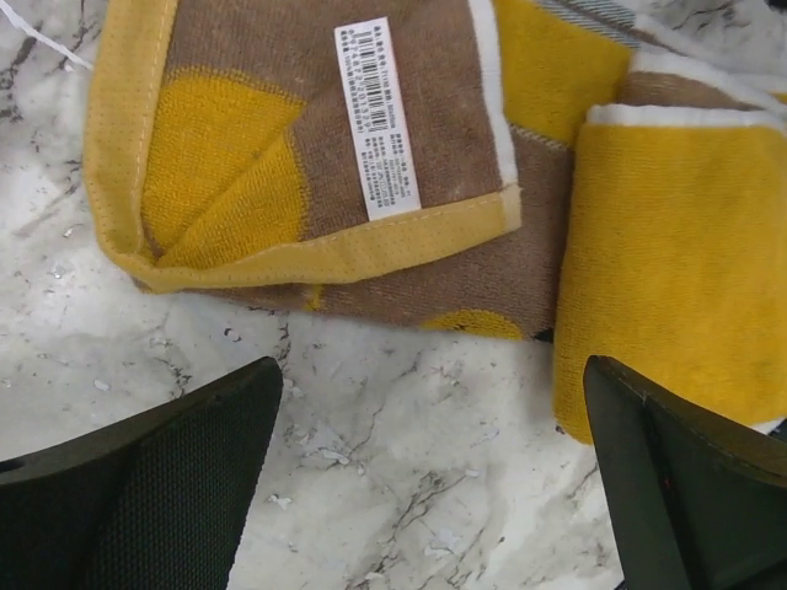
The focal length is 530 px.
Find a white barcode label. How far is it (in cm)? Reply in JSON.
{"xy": [370, 86], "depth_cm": 14.9}
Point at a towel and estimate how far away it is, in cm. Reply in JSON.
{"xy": [233, 191], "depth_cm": 15.4}
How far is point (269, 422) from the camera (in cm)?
14.1
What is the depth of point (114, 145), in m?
0.146
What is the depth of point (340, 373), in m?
0.188
